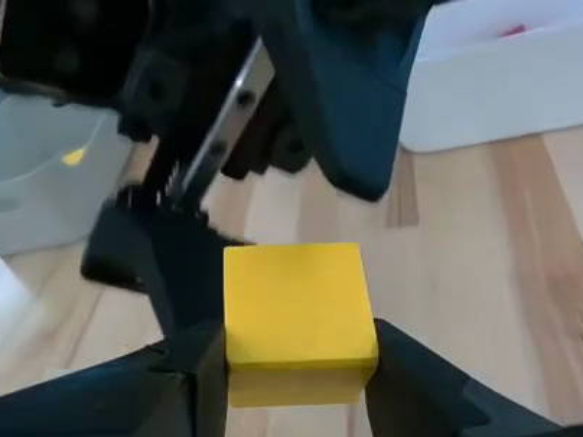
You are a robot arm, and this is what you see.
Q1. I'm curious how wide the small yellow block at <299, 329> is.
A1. approx. 3.0 cm

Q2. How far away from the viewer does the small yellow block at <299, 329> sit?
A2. approx. 9.6 cm

